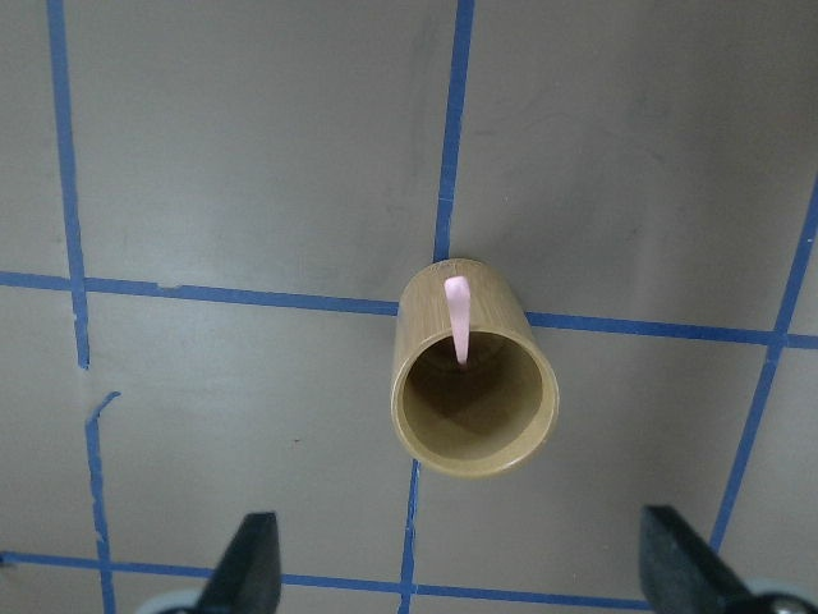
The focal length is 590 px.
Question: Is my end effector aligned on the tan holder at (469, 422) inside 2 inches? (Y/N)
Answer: Y

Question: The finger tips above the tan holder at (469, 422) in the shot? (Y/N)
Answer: N

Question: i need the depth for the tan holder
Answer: About 13.2 inches

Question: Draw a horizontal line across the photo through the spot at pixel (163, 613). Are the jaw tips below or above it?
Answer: Above

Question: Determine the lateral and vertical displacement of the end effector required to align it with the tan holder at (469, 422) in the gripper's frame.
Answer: 0.8 inches to the right; 1.1 inches down

